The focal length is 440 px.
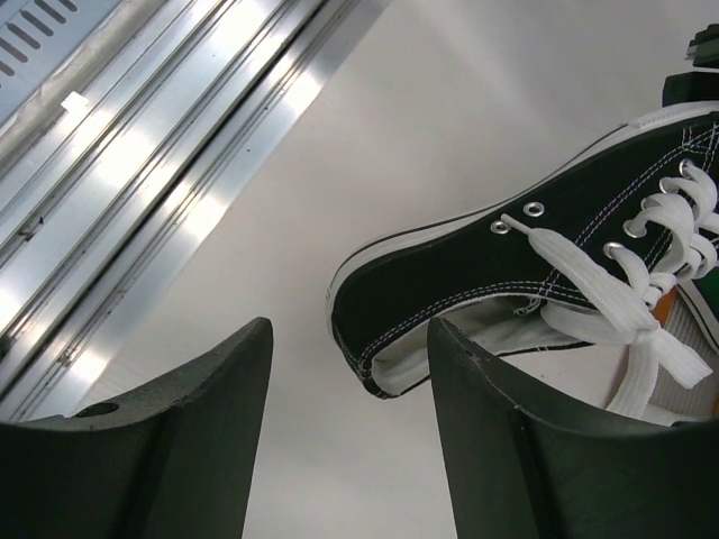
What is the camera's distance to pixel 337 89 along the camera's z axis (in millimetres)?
340

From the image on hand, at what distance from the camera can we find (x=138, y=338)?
0.950 feet

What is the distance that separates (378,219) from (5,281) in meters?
0.25

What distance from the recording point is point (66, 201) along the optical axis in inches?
10.65

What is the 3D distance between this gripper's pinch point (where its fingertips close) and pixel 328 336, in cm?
19.8

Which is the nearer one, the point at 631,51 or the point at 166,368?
the point at 166,368

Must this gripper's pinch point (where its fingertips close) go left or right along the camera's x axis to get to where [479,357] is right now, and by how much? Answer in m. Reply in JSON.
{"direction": "right", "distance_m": 0.033}

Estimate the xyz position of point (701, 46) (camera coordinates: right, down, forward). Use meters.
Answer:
(0.176, -0.116, 0.224)

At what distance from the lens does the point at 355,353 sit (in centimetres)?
18.7

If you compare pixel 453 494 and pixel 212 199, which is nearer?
pixel 453 494

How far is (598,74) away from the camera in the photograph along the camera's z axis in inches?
17.87

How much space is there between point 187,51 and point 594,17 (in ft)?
1.34

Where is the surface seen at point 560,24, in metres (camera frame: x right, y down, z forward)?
(0.199, -0.247, 0.431)

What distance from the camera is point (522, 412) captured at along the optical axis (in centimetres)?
7.6

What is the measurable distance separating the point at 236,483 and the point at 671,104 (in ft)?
0.92

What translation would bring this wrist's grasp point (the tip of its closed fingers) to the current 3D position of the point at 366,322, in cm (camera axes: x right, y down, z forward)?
(0.7, 0.1, 3.7)

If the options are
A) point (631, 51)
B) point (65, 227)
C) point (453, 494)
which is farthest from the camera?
point (631, 51)

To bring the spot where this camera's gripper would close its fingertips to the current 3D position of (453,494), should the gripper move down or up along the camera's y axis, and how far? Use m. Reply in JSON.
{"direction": "down", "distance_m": 0.037}

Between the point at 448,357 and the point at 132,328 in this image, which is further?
the point at 132,328

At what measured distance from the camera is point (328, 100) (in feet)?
1.11

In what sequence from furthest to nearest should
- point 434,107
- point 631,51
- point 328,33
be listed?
point 631,51, point 434,107, point 328,33

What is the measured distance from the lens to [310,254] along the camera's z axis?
335 mm

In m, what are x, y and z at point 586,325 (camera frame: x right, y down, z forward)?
(0.089, 0.020, 0.171)

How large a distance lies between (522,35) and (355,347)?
0.38m

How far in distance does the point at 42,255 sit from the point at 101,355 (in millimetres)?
71

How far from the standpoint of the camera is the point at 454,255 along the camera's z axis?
185 mm

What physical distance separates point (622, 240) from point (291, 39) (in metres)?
0.27
